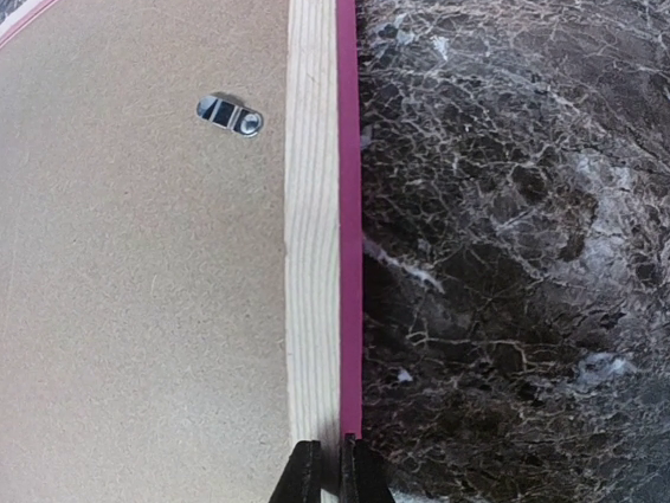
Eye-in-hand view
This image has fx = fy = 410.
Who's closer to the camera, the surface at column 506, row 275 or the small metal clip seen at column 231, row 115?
the surface at column 506, row 275
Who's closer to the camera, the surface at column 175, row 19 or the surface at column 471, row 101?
the surface at column 471, row 101
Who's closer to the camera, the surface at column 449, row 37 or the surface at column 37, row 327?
the surface at column 449, row 37
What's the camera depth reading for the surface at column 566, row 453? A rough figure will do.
about 91 millimetres
